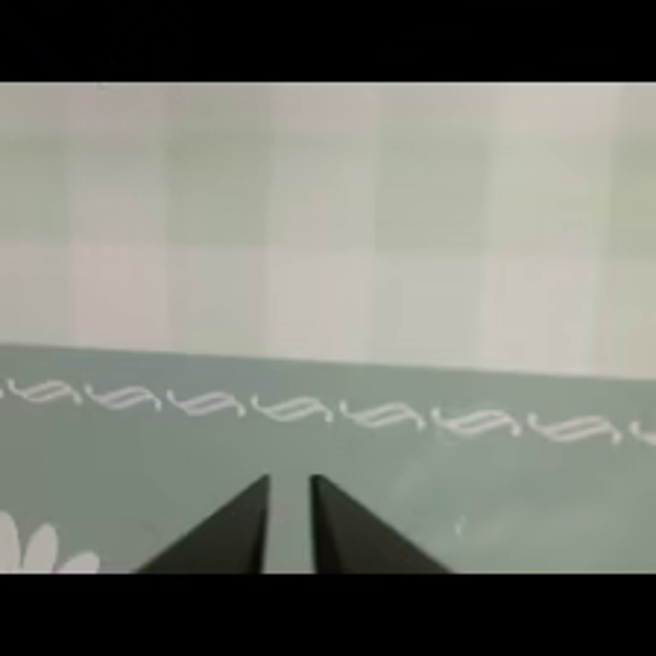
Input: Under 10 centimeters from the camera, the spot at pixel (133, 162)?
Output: No
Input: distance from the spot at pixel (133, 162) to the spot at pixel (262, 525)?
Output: Somewhere around 17.4 centimeters.
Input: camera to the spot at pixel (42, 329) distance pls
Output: Depth: 29.8 centimeters.
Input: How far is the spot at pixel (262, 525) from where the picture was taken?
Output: It's roughly 16.6 centimeters from the lens.
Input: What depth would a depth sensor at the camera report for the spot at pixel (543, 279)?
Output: 25.8 centimeters or so.
